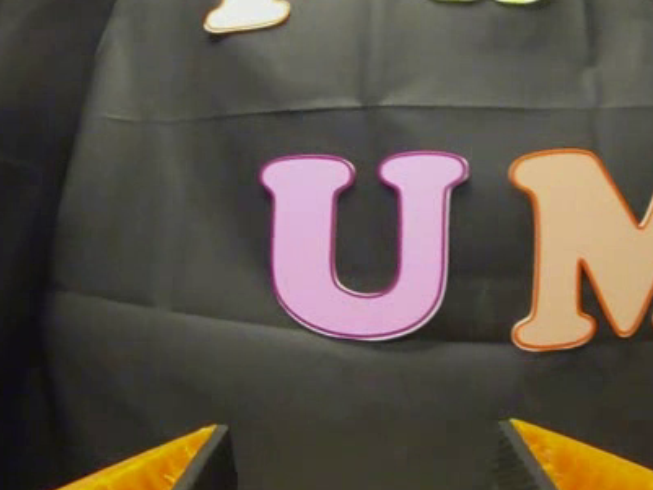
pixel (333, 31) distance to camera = 763 mm.
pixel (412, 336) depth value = 674 mm.
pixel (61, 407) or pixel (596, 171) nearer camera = Pixel (596, 171).
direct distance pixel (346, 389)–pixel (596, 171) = 468 mm.
